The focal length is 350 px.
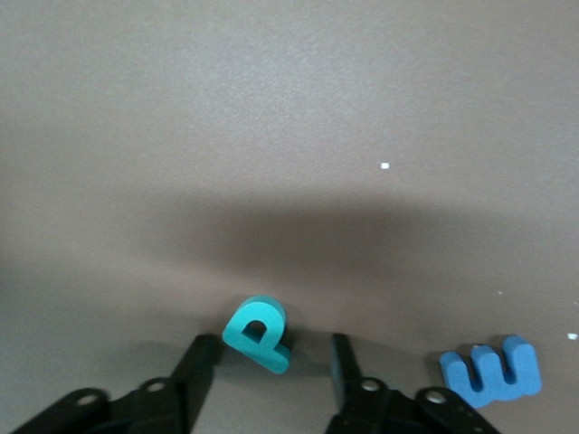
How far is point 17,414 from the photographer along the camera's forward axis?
0.536 ft

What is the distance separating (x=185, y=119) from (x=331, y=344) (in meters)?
0.110

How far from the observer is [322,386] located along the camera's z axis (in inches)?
6.09

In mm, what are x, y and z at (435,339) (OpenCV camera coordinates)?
(61, 51, 149)

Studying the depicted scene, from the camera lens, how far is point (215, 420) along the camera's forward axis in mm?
160

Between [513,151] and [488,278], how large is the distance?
2.02 inches

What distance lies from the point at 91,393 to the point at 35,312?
0.070 meters

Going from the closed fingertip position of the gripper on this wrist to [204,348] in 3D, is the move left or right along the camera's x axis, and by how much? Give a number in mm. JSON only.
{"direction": "left", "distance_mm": 26}

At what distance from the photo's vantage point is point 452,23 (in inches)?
4.97

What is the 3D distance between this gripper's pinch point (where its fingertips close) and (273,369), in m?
0.017

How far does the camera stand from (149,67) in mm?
133

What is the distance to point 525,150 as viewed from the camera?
133 mm

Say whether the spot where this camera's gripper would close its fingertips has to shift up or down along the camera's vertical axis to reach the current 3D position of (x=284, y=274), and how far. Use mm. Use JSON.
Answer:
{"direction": "up", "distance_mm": 40}

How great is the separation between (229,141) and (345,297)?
7.9 centimetres

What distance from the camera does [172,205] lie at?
5.61 inches

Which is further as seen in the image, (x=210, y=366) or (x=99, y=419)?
(x=210, y=366)

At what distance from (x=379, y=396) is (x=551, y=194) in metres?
0.102

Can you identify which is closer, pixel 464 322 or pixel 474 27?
pixel 474 27

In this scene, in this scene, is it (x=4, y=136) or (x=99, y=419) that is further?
(x=4, y=136)

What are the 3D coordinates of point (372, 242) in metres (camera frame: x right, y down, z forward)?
(0.032, 0.009, 0.142)

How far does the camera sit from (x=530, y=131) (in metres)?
0.132

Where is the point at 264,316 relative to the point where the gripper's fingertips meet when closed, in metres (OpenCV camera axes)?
(-0.001, -0.023, -0.021)

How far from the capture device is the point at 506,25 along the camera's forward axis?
12.6cm

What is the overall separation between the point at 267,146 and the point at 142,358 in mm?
109

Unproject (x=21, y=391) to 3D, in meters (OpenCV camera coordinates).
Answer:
(-0.125, 0.079, 0.161)

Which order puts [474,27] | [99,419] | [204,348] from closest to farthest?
[99,419], [474,27], [204,348]

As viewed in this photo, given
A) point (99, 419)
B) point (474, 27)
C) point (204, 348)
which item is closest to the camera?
point (99, 419)
